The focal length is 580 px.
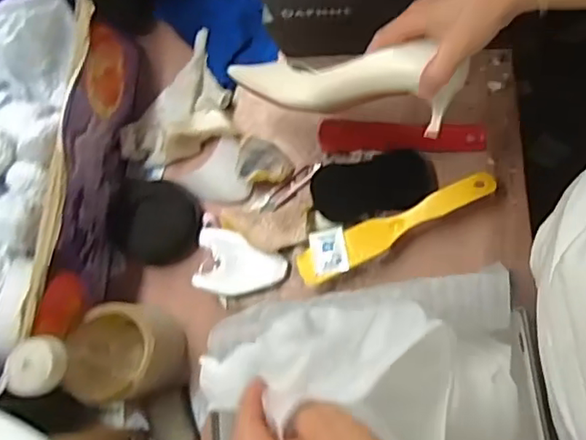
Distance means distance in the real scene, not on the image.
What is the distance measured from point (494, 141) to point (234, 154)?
302 millimetres

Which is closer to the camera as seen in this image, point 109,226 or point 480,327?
point 480,327

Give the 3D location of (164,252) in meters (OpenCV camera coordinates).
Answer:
(-0.132, 0.030, 0.690)

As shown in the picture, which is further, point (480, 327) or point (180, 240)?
point (180, 240)

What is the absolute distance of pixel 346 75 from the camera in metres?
0.52

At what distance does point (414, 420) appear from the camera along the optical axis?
458mm

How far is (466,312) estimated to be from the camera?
0.53 m

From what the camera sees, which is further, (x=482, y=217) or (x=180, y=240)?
(x=180, y=240)

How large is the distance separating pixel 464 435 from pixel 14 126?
0.53 m

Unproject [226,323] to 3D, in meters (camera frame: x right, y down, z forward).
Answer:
(-0.056, 0.093, 0.592)

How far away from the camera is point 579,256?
0.36 meters

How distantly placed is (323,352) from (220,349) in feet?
0.58

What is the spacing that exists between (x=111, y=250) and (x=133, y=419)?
176 millimetres

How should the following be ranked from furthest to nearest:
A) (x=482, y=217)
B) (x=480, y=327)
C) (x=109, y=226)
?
(x=109, y=226) > (x=482, y=217) > (x=480, y=327)

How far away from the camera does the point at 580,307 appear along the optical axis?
0.37 metres

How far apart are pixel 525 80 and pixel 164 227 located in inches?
37.69

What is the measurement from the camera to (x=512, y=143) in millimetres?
635

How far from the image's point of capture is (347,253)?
0.62m

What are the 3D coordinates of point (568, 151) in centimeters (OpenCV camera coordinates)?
(62.6, -15.4, 122.1)

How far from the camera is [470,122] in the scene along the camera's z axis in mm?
645

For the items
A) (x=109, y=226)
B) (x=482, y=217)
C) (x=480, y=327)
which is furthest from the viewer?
(x=109, y=226)

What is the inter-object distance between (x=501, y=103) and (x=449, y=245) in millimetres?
183

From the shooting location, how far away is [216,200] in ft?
2.28
